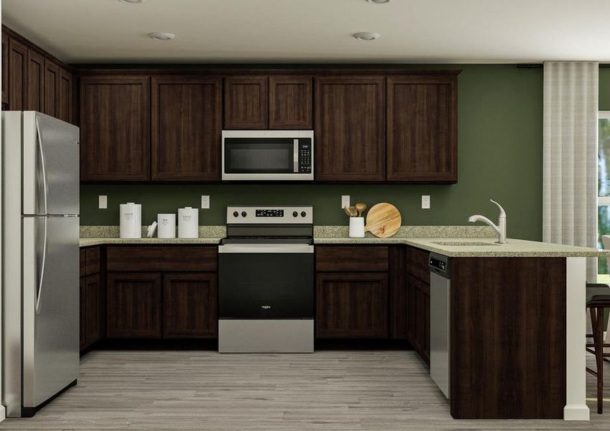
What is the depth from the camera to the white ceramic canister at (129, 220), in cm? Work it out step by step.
Edges: (130, 202), (130, 238)
True span across the line of sight ≈ 30.9 cm
Span in the image = 238 − 202 = 36 px
Focal length ≈ 550 px
Distance = focal length × true span ÷ span in the image = 550 × 30.9 ÷ 36 = 472.1 cm
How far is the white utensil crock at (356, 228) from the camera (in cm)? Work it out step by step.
Edges: (356, 216), (356, 238)
True span across the line of sight ≈ 18.4 cm
Span in the image = 238 − 216 = 22 px
Distance = focal length × true span ÷ span in the image = 550 × 18.4 ÷ 22 = 460.0 cm
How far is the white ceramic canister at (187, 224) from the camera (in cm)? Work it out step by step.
Edges: (188, 207), (188, 238)
True span across the line of sight ≈ 27.0 cm
Span in the image = 238 − 207 = 31 px
Distance = focal length × true span ÷ span in the image = 550 × 27.0 ÷ 31 = 479.0 cm
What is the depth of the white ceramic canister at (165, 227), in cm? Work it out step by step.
Edges: (166, 213), (166, 238)
True span across the line of sight ≈ 21.4 cm
Span in the image = 238 − 213 = 25 px
Distance = focal length × true span ÷ span in the image = 550 × 21.4 ÷ 25 = 470.8 cm
